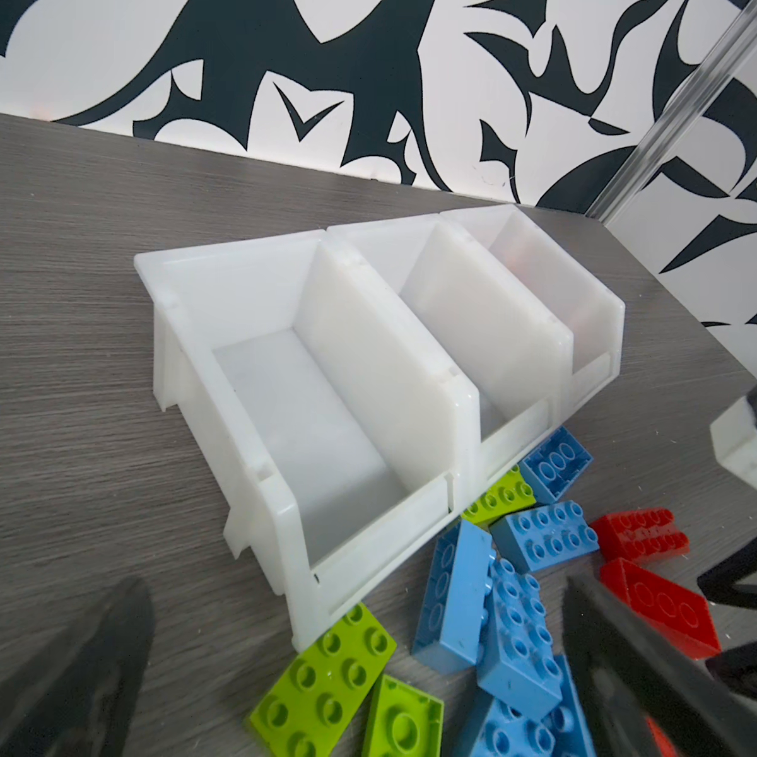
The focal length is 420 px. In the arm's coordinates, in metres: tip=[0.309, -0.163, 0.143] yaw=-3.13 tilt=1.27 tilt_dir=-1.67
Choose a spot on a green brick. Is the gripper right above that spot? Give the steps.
Green brick: pixel (301, 718)
Where the gripper would land: (255, 699)
Gap right in the image ≈ 0.018 m
Gap up in the image ≈ -0.006 m
Image right, in the arm's axes = (cos(yaw), sin(yaw)) = (cos(-3.13), sin(-3.13)) = (-1.000, -0.012)
Image up, in the arm's axes = (-sin(yaw), cos(yaw)) = (0.012, -1.000)
Move = gap right · image right + gap up · image up = 0.018 · (-1.000, -0.012) + (-0.006) · (0.012, -1.000) = (-0.018, 0.006) m
Target = tip + move = (0.309, -0.163) + (-0.018, 0.006) = (0.291, -0.157) m
Length of the move = √((-0.018)² + 0.006²) = 0.019 m
Lined up (within 0.02 m)? 0.019 < 0.02, so yes
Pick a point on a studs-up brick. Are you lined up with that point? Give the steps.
Studs-up brick: pixel (452, 619)
Where the gripper would land: (255, 699)
Gap right in the image ≈ 0.087 m
Gap up in the image ≈ 0.031 m
Image right, in the arm's axes = (cos(yaw), sin(yaw)) = (cos(-3.13), sin(-3.13)) = (-1.000, -0.012)
Image up, in the arm's axes = (-sin(yaw), cos(yaw)) = (0.012, -1.000)
Move = gap right · image right + gap up · image up = 0.087 · (-1.000, -0.012) + 0.031 · (0.012, -1.000) = (-0.087, -0.032) m
Target = tip + move = (0.309, -0.163) + (-0.087, -0.032) = (0.222, -0.195) m
Length of the move = √((-0.087)² + (-0.032)²) = 0.093 m
Lined up (within 0.02 m)? 0.093 ≥ 0.02, so no
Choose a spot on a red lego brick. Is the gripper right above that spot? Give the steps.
Red lego brick: pixel (641, 537)
Where the gripper would land: (255, 699)
Gap right in the image ≈ 0.258 m
Gap up in the image ≈ 0.096 m
Image right, in the arm's axes = (cos(yaw), sin(yaw)) = (cos(-3.13), sin(-3.13)) = (-1.000, -0.012)
Image up, in the arm's axes = (-sin(yaw), cos(yaw)) = (0.012, -1.000)
Move = gap right · image right + gap up · image up = 0.258 · (-1.000, -0.012) + 0.096 · (0.012, -1.000) = (-0.257, -0.099) m
Target = tip + move = (0.309, -0.163) + (-0.257, -0.099) = (0.052, -0.262) m
Length of the move = √((-0.257)² + (-0.099)²) = 0.275 m
Lined up (within 0.02 m)? 0.275 ≥ 0.02, so no
